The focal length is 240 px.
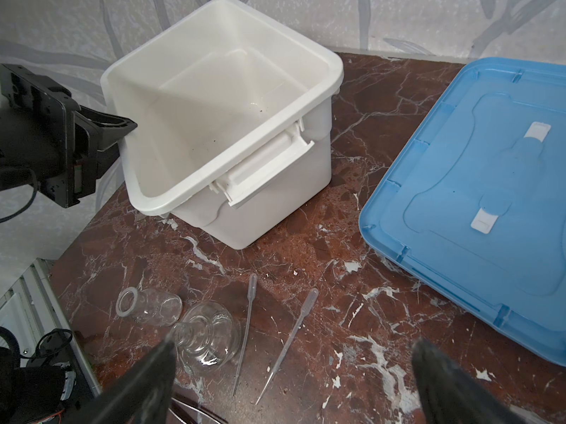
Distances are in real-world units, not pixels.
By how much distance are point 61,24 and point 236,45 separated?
34.0 cm

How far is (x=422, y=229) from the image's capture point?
29.4 centimetres

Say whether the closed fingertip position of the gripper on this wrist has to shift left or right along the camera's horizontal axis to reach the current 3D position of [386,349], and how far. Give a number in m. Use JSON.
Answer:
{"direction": "right", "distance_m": 0.113}

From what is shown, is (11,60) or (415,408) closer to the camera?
(415,408)

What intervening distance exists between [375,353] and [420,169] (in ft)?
0.758

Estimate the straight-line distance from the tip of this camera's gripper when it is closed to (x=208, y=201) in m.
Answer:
0.187

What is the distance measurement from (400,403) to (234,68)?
520 mm

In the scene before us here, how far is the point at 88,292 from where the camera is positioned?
46.1 cm

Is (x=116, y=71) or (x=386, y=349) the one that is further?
(x=116, y=71)

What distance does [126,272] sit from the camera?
1.475 ft

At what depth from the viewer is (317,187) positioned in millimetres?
356

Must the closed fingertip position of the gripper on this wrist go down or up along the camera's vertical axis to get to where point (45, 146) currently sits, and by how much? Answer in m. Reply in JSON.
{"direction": "up", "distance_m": 0.103}

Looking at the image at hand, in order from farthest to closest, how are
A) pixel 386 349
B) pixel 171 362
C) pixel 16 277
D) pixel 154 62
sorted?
pixel 16 277
pixel 154 62
pixel 386 349
pixel 171 362

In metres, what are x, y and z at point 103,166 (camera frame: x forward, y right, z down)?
(0.257, -0.186, -0.044)

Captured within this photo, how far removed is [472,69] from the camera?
359 millimetres

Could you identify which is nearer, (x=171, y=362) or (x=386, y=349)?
(x=171, y=362)

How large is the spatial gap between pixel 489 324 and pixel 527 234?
4.22 inches

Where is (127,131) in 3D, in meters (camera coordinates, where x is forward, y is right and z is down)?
(0.276, -0.175, -0.085)

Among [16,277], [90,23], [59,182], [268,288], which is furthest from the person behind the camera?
[16,277]

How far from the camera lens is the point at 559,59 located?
13.50 inches

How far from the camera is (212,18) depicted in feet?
1.288

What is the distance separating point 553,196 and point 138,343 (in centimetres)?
57.9

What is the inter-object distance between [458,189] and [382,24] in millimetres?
348

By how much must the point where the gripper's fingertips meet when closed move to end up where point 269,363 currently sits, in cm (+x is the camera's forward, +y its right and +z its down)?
(20.3, -1.8, 12.5)

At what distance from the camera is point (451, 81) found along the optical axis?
1.242ft

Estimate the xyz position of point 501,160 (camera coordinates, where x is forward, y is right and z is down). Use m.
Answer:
(0.295, 0.277, -0.061)

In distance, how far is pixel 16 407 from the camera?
12.23 inches
